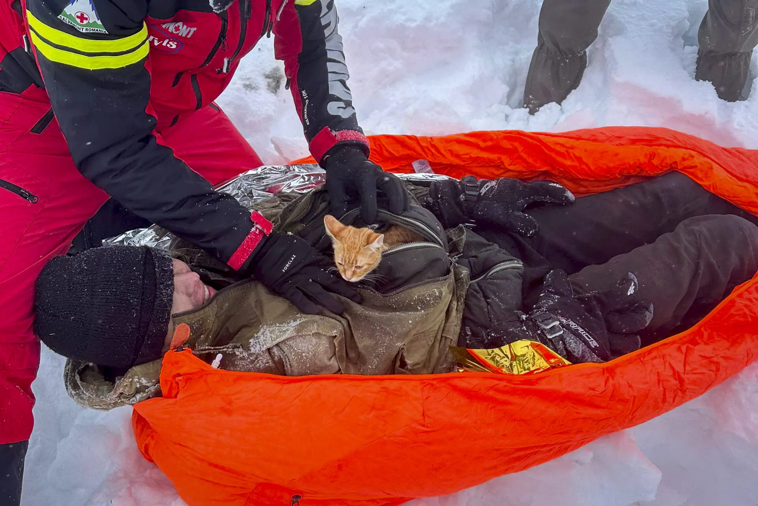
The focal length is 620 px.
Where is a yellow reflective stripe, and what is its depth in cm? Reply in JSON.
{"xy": [85, 42], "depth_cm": 91.7}
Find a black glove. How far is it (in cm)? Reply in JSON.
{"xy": [582, 321], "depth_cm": 112.3}
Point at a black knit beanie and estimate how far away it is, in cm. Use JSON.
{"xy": [107, 305], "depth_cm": 94.0}
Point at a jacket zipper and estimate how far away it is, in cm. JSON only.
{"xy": [404, 221], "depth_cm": 116.7}
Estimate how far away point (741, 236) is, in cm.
121.3
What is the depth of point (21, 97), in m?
1.132
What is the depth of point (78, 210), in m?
1.222
